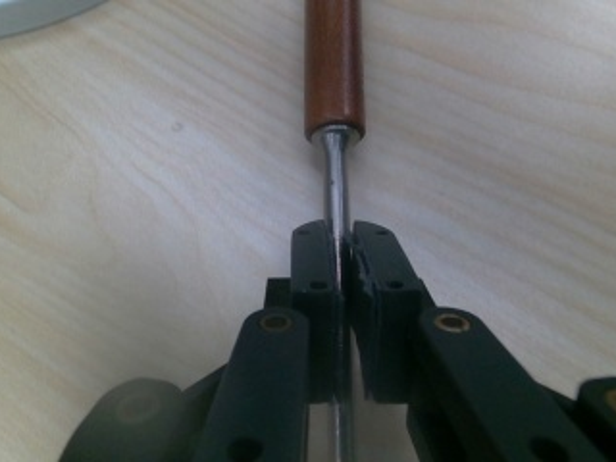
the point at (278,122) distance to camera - 13.0 cm
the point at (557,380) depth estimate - 11.0 cm
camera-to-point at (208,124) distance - 13.1 cm
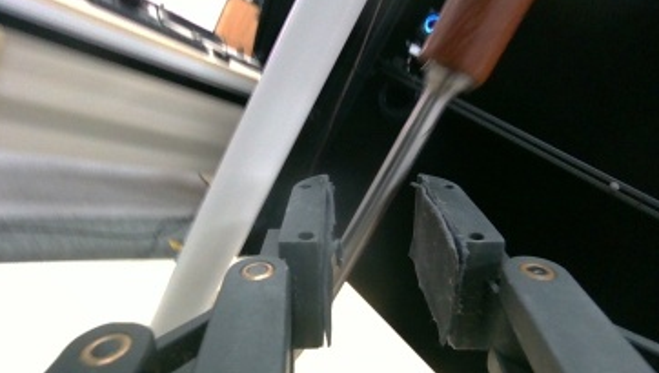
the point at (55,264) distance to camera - 37.4 cm
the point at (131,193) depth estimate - 170.8 cm
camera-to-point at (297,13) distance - 11.3 cm
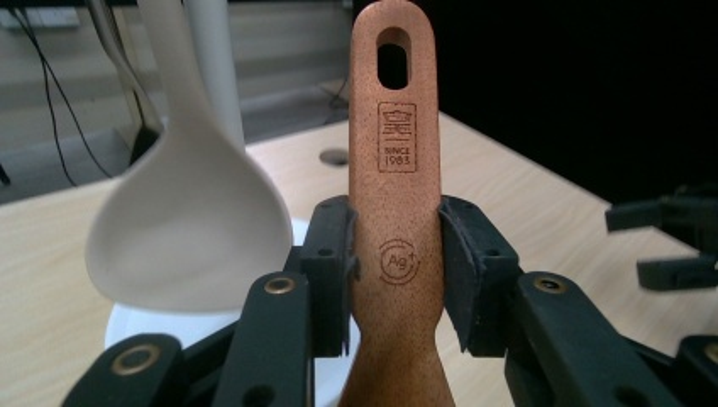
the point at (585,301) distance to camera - 6.4 cm
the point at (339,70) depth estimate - 176.8 cm
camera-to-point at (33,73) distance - 104.3 cm
